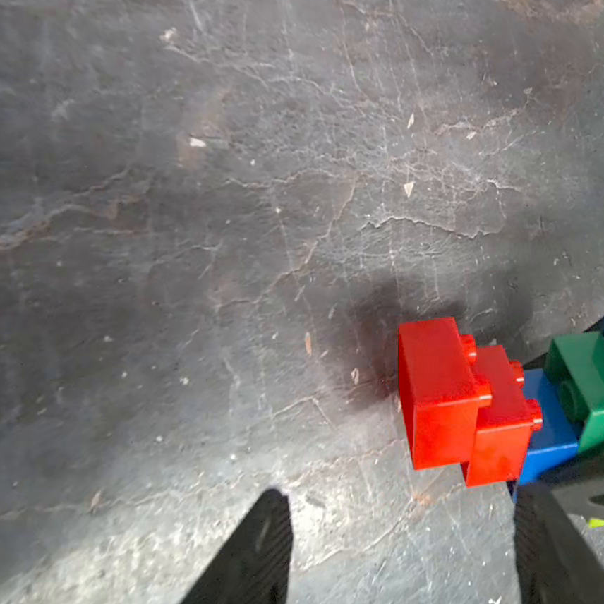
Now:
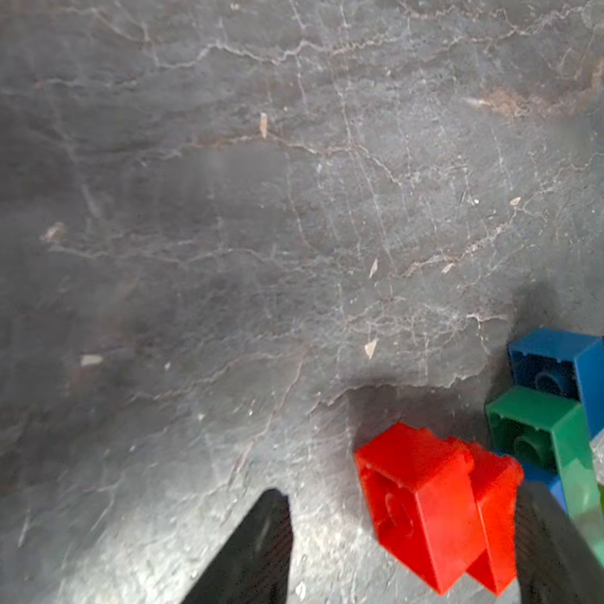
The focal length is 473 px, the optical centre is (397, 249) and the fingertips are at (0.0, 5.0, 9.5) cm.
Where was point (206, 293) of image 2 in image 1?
[281, 110]
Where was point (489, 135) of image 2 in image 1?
[505, 27]
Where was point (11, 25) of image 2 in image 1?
out of view
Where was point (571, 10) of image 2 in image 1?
out of view
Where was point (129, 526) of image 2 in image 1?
[226, 283]
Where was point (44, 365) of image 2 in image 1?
[163, 139]
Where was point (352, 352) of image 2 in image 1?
[393, 187]
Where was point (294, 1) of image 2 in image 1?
out of view
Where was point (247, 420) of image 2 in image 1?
[313, 223]
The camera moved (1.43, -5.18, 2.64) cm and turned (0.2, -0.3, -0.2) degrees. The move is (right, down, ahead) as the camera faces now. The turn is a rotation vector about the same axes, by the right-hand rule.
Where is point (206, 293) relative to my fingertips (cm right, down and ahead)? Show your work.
Match in image 1: (281, 110)
Lens distortion: small
Corrected for the turn = (281, 110) rotated by (-0.2, 0.3, 0.2) degrees = (284, 112)
Parallax in y = 112 - 293 = -181 px
Pixels from centre = 112 - 249 = -137 px
Depth = (focal length × move down - pixels from centre × move ahead) / parallax = (473 × (-5.18) - (-137) × 2.64) / (-181) = (-2450.14 - (-361.68)) / (-181) = -2088.46 / (-181) = 11.5 cm
Right of the camera = (x - centre x) × depth / focal length = (206 - 397) × 11.5 / 473 = -4.6 cm
Down from the camera = (y - centre y) × depth / focal length = (293 - 249) × 11.5 / 473 = 1.1 cm
From the fingertips = (right, down, depth) - fingertips = (-4.6, 1.1, 11.5) - (0.0, 5.0, 9.5) = (-4.6, -3.9, 2.0) cm
Would the fingertips close on that exact spot? no
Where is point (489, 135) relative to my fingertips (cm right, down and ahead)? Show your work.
Match in image 1: (505, 27)
Lens distortion: small, but non-square pixels can throw off triangulation
Depth by eye ≈ 19.3 cm
Right of the camera ≈ 3.8 cm
Down from the camera ≈ -4.4 cm
From the fingertips = (right, down, depth) - fingertips = (3.8, -4.4, 19.3) - (0.0, 5.0, 9.5) = (3.8, -9.4, 9.8) cm
Would the fingertips close on that exact spot? no
